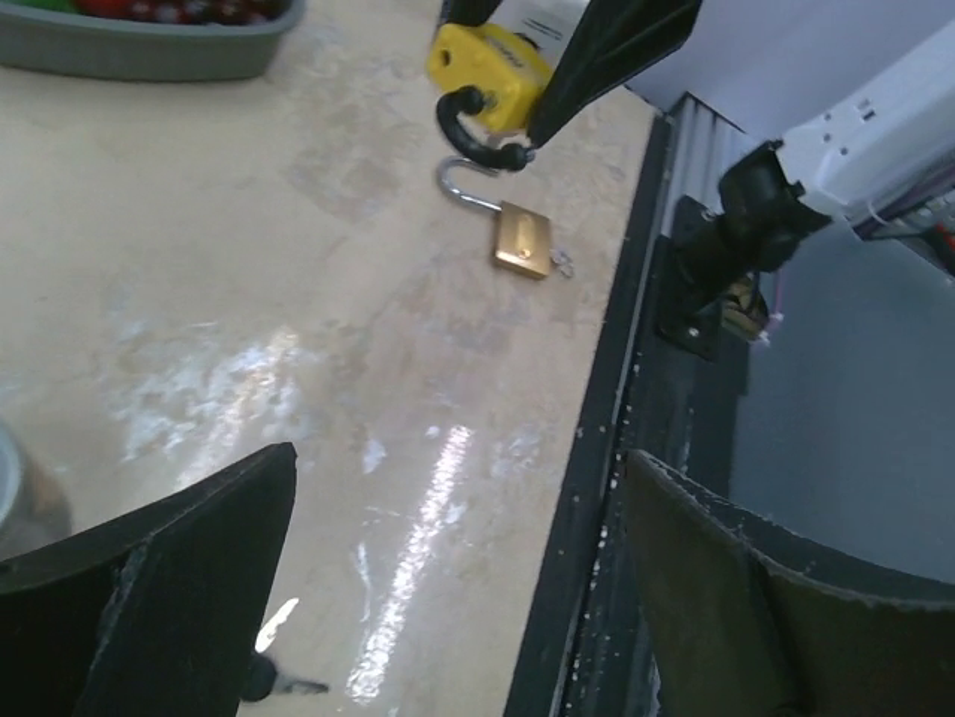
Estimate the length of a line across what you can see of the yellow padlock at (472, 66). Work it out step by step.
True size ≈ 4.8 cm
Edges: (431, 46), (536, 99)
Apparent size = √((536 − 431)² + (99 − 46)²) = 118 px
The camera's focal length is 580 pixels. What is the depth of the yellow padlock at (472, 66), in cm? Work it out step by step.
Depth = focal length × true size ÷ apparent size = 580 × 4.8 ÷ 118 = 23.6 cm
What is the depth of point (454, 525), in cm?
39.5
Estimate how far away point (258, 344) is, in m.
0.39
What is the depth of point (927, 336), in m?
0.75
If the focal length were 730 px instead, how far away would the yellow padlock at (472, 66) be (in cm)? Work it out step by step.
Depth = focal length × true size ÷ apparent size = 730 × 4.8 ÷ 118 = 29.7 cm
